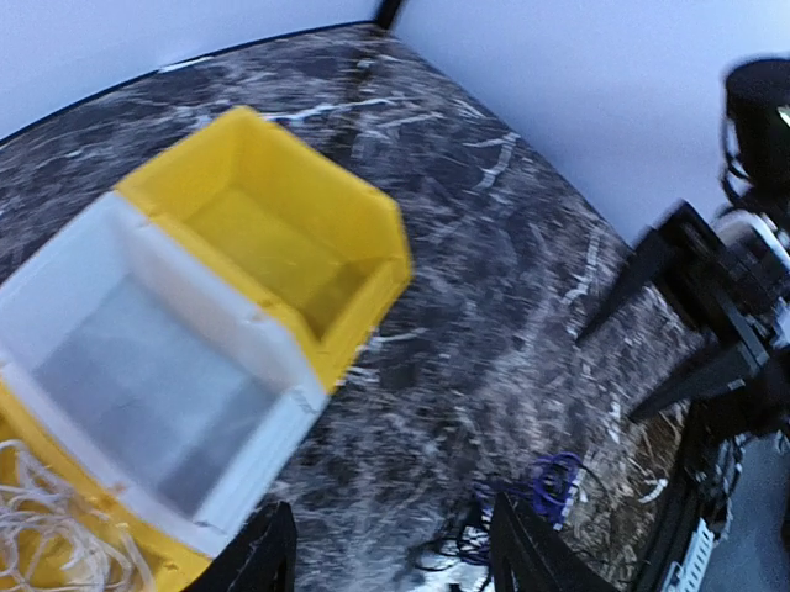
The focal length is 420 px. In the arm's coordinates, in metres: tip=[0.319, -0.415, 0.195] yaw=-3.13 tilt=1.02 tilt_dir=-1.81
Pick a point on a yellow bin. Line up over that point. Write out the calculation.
Yellow bin: pixel (291, 228)
Spot straight below the gripper: (288, 526)
Offset right in the picture ≈ -0.018 m
Offset up in the picture ≈ 0.223 m
Picture right, in the arm's axes = (cos(yaw), sin(yaw)) = (cos(-3.13), sin(-3.13)) = (-1.000, -0.012)
Picture up, in the arm's axes = (-sin(yaw), cos(yaw)) = (0.012, -1.000)
Move = offset right · picture right + offset up · picture up = -0.018 · (-1.000, -0.012) + 0.223 · (0.012, -1.000) = (0.021, -0.223) m
New position = tip + move = (0.319, -0.415) + (0.021, -0.223) = (0.340, -0.638) m
Distance to move = √(0.021² + (-0.223)²) = 0.224 m
Lined up already (within 0.02 m)? 0.224 ≥ 0.02, so no
